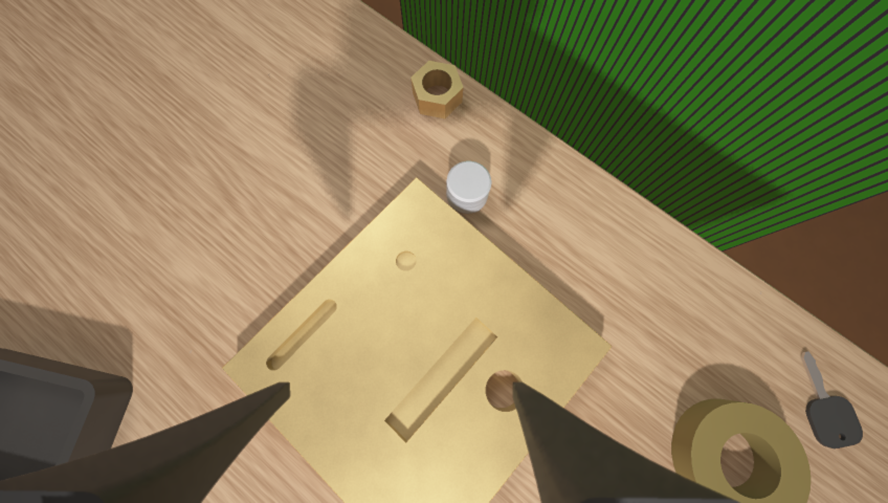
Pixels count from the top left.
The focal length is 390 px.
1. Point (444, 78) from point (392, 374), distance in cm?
Approximately 20.3 cm.
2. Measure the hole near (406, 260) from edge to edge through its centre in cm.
Approximately 1.2 cm.
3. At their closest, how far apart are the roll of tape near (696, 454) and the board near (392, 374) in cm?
Approximately 5.9 cm.
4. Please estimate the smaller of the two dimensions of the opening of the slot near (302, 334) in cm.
Approximately 0.9 cm.
